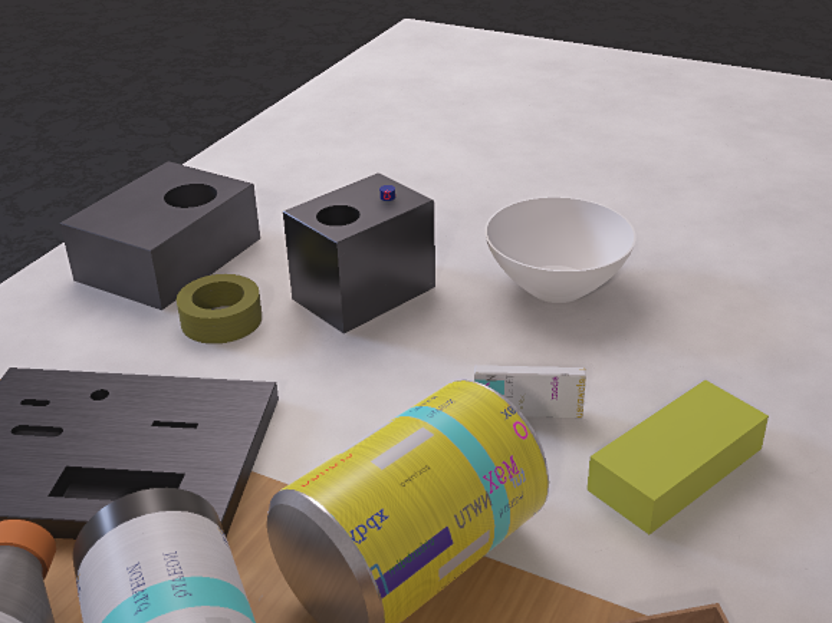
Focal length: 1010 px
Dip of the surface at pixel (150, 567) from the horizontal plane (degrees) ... 4
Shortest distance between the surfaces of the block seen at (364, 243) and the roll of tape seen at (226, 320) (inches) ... 1
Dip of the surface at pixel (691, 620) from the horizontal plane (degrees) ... 90
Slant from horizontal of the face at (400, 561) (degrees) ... 62
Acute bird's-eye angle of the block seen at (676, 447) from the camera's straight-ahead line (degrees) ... 52
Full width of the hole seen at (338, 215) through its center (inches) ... 1
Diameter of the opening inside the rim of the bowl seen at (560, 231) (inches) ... 4
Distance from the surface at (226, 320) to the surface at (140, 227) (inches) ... 4
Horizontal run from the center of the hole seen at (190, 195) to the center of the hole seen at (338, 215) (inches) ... 5
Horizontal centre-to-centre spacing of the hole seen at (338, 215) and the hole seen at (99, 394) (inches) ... 6
